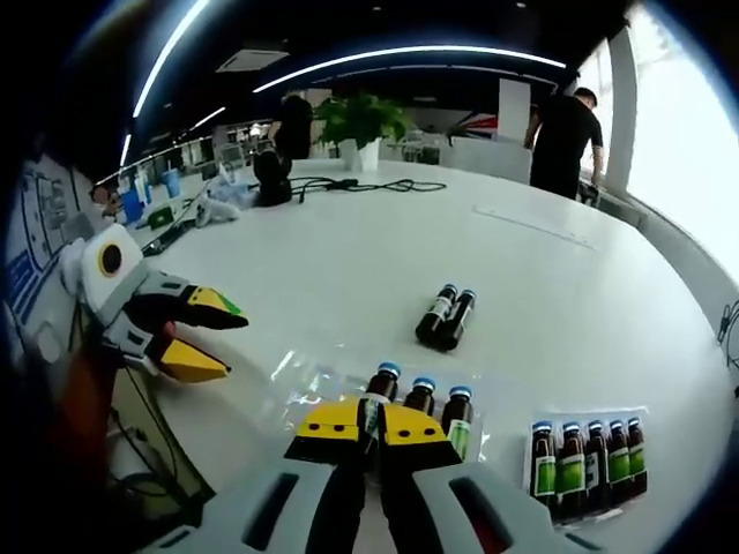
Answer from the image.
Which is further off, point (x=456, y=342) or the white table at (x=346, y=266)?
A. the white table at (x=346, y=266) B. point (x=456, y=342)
A. the white table at (x=346, y=266)
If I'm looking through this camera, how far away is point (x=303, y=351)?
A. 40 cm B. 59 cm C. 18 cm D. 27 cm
C. 18 cm
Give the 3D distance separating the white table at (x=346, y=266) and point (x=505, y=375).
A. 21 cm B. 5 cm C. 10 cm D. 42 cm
A. 21 cm
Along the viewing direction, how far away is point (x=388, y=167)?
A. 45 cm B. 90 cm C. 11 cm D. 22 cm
B. 90 cm
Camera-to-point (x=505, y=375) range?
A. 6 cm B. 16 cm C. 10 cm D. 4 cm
B. 16 cm
